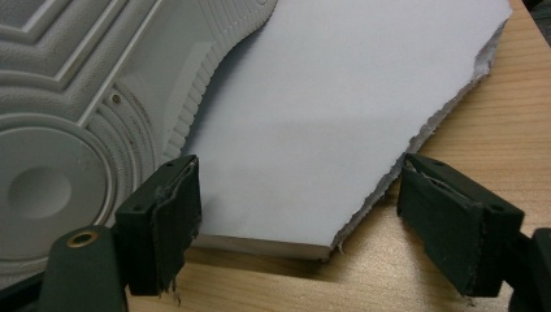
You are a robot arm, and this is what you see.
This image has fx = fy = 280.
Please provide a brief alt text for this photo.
Gripper jaws near a white board and grey moulded object
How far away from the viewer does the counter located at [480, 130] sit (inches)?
approx. 4.6 inches
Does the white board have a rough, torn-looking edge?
Yes, the white board has a rough, torn-looking edge on its right side.
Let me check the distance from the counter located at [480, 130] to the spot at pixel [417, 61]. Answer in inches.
approx. 1.5 inches
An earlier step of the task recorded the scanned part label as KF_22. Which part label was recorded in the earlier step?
The part label recorded in the earlier step was KF_22.
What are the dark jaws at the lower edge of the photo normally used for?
They are normally used for gripping and holding objects.
